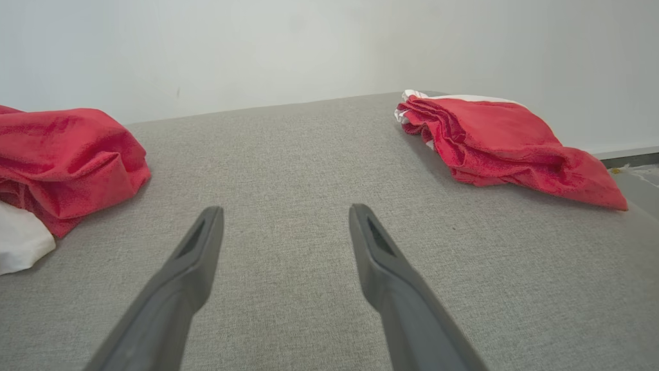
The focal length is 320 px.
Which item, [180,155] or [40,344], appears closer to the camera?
[40,344]

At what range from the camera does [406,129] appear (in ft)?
1.232

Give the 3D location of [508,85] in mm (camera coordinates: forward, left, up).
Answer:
(747, -399, 223)

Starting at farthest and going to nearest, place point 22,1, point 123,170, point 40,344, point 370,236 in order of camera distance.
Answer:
point 22,1 → point 123,170 → point 40,344 → point 370,236

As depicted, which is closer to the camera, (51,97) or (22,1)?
(22,1)

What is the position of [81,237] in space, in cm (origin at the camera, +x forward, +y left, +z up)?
(23.0, 20.0, -4.1)

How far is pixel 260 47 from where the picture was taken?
609mm

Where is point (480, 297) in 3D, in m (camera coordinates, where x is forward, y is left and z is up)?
(0.201, -0.095, -0.070)

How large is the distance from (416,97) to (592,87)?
0.683 meters

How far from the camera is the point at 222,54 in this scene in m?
0.601

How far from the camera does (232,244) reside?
22.9 cm

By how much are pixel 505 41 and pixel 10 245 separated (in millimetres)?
849

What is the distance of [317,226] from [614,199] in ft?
0.791

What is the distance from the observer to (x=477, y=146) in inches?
10.28

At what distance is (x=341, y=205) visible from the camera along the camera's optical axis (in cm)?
26.5

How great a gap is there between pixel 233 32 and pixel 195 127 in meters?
0.273

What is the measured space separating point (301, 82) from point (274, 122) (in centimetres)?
27.1

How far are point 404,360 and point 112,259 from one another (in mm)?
232

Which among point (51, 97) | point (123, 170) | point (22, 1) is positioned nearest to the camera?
point (123, 170)

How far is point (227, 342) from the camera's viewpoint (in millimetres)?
174

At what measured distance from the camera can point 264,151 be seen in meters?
0.338

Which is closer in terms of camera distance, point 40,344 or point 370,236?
point 370,236

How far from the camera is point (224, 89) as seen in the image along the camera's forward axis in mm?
631
